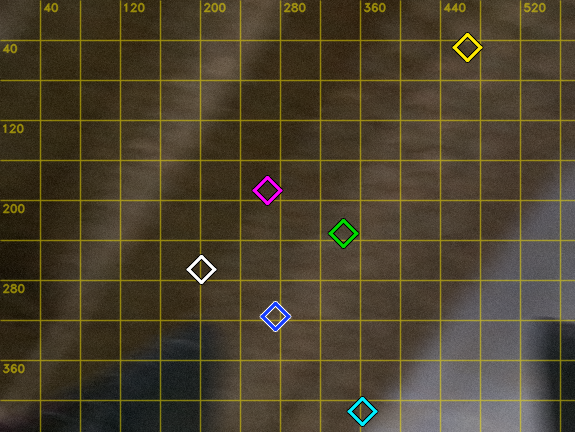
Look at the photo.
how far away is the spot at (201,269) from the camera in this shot around 27.8 centimeters
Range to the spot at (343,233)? around 26.3 centimeters
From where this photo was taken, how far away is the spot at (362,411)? around 22.0 centimeters
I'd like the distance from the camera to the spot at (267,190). around 27.6 centimeters
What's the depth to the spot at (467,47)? around 24.5 centimeters
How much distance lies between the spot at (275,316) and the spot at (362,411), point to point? around 6.4 centimeters
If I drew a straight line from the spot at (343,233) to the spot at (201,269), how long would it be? around 5.8 centimeters
